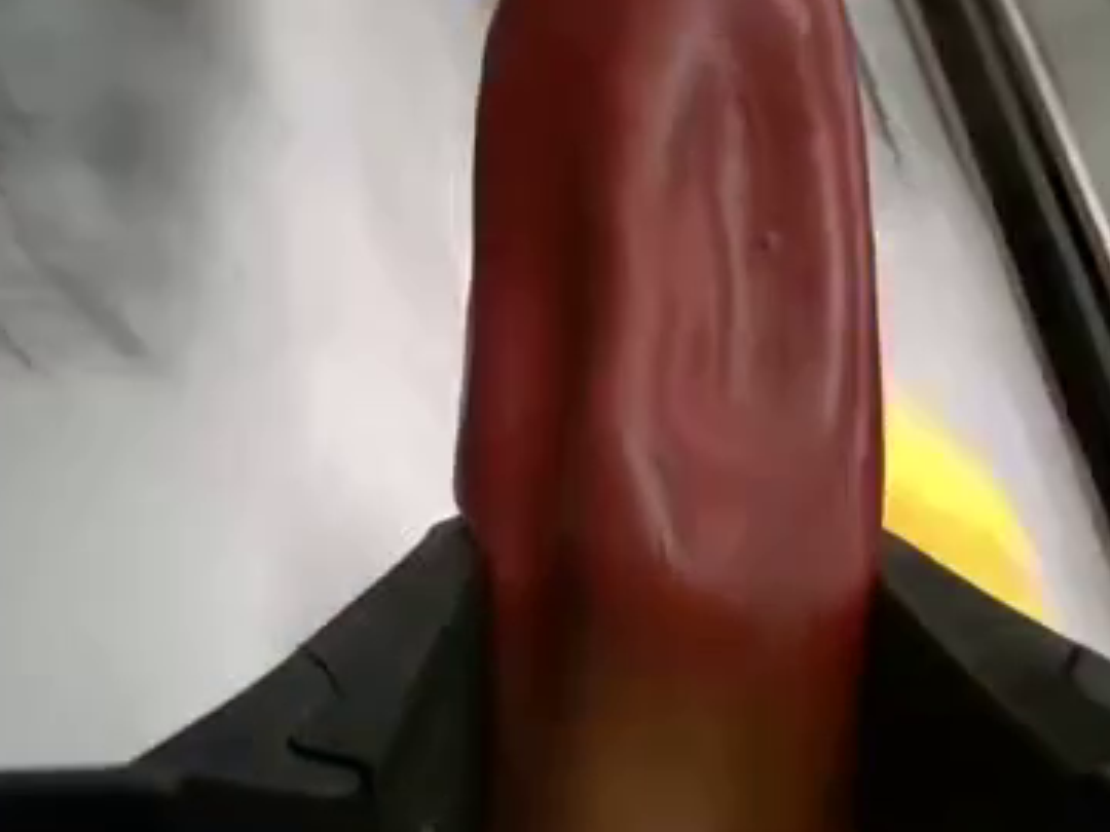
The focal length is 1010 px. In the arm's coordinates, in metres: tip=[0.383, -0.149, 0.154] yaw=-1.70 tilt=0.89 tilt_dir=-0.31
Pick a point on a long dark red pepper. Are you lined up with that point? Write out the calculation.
Long dark red pepper: pixel (664, 365)
Going straight down, the gripper lands at: (651, 568)
Offset right in the image: about -0.007 m
Offset up in the image: about 0.009 m
Image right, in the arm's axes = (cos(yaw), sin(yaw)) = (cos(-1.70), sin(-1.70)) = (-0.129, -0.992)
Image up, in the arm's axes = (-sin(yaw), cos(yaw)) = (0.992, -0.129)
Move = offset right * image right + offset up * image up = -0.007 * (-0.129, -0.992) + 0.009 * (0.992, -0.129) = (0.010, 0.006) m
New position = tip + move = (0.383, -0.149) + (0.010, 0.006) = (0.393, -0.143) m
Distance to move = sqrt(0.010^2 + 0.006^2) = 0.012 m
Lined up (within 0.02 m)? 0.012 < 0.02, so yes
